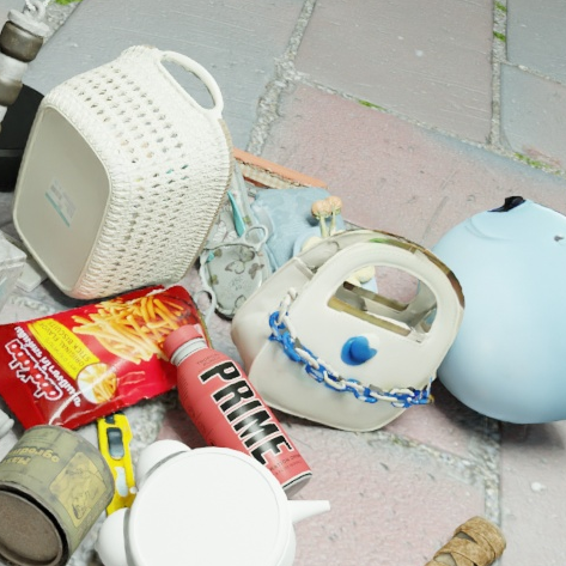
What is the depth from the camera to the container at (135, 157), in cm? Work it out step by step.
Edges: (124, 50), (124, 292)
True size across the view ≈ 23.6 cm
Size in the image = 292 − 50 = 242 px
Focal length ≈ 1100 px
Distance = focal length × true size / size in the image = 1100 × 23.6 / 242 = 107.3 cm
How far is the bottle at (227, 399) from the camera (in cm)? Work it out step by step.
Edges: (170, 333), (291, 494)
True size across the view ≈ 17.9 cm
Size in the image = √((291 − 170)² + (494 − 333)²) = 201 px
Distance = focal length × true size / size in the image = 1100 × 17.9 / 201 = 98.0 cm
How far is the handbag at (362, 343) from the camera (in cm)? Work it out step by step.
Edges: (230, 324), (461, 324)
True size across the view ≈ 21.3 cm
Size in the image = 461 − 230 = 231 px
Distance = focal length × true size / size in the image = 1100 × 21.3 / 231 = 101.4 cm
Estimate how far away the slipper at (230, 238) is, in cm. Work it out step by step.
Edges: (260, 169), (207, 325)
True size across the view ≈ 18.0 cm
Size in the image = √((260 − 207)² + (325 − 169)²) = 165 px
Distance = focal length × true size / size in the image = 1100 × 18.0 / 165 = 120.0 cm
